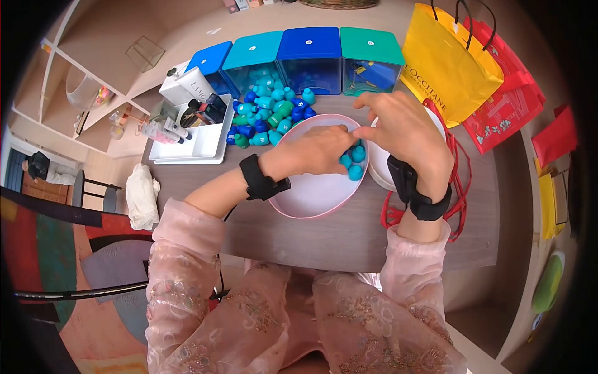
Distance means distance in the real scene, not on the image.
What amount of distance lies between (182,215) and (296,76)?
401 mm

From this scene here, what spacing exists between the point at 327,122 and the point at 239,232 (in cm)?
27.8

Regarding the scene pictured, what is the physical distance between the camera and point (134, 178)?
41.1cm

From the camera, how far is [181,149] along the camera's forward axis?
443 millimetres

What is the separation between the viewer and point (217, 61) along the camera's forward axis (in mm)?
333

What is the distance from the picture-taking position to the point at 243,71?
42.4 cm

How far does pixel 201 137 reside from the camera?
426 mm

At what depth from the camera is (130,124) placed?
1.281m

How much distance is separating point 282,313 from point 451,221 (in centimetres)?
37.4

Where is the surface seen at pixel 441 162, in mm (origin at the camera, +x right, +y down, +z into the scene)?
(135, -29, 132)

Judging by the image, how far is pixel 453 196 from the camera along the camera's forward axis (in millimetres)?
294

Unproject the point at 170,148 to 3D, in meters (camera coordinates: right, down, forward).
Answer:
(-0.339, -0.132, 0.450)

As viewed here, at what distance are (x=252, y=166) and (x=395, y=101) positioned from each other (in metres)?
0.177

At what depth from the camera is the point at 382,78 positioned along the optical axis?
0.990 feet

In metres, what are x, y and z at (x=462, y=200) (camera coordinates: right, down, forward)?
(0.354, 0.011, 0.279)

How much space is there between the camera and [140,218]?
39.0cm

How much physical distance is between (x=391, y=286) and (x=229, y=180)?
0.274m
